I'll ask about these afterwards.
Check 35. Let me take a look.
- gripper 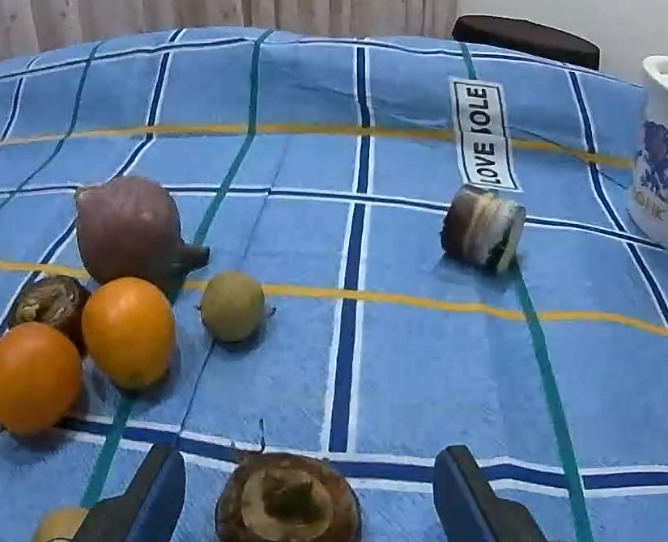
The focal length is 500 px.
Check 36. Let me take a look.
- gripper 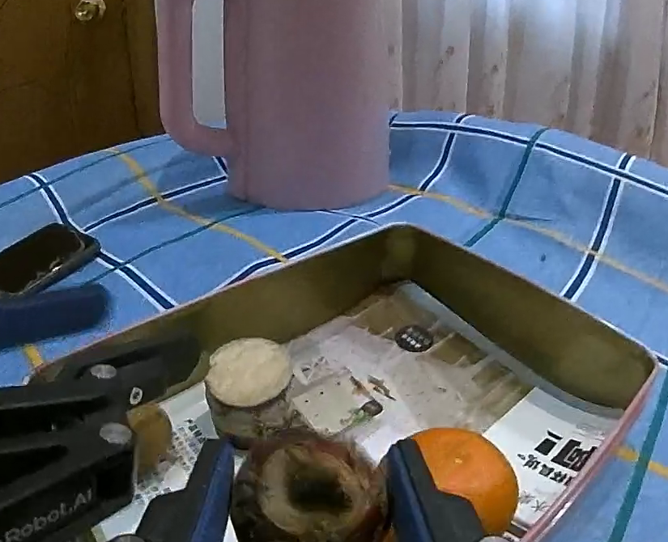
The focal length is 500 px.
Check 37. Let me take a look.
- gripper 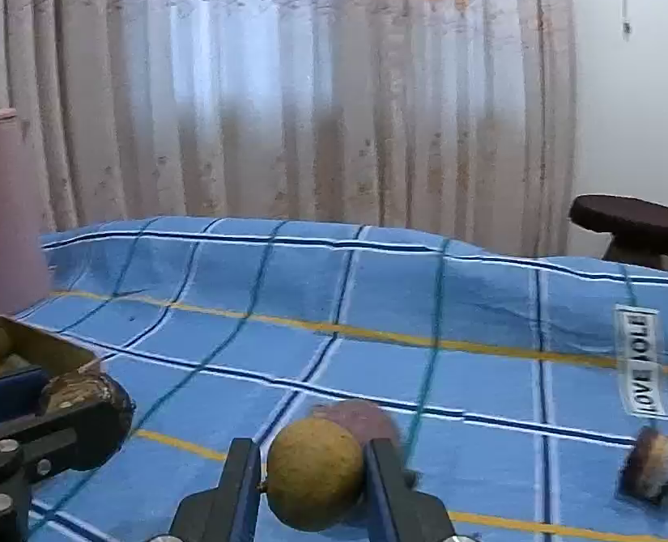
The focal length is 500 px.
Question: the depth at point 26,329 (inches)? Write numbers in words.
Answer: twelve inches

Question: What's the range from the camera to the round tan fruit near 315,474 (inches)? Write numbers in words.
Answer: four inches

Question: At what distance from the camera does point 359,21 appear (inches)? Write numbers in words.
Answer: fifty-four inches

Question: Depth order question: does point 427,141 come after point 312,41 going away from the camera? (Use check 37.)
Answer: yes

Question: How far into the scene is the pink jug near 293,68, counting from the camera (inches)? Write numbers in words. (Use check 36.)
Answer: thirteen inches

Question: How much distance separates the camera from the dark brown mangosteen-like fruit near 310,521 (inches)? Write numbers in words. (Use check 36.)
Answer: four inches

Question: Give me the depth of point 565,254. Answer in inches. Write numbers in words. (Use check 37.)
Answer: ninety-four inches

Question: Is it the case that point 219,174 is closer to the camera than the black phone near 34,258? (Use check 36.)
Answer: no

